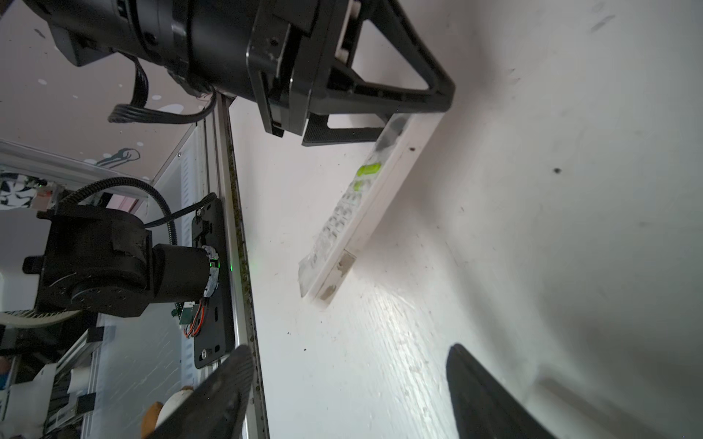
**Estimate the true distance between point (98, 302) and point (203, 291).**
9.3 cm

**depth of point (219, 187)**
36.9 cm

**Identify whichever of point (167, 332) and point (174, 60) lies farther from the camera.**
point (167, 332)

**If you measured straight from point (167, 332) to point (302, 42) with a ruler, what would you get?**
43.7 cm

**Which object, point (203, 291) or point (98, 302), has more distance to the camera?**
point (203, 291)

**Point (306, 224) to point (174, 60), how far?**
15.5 cm

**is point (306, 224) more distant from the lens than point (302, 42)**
yes

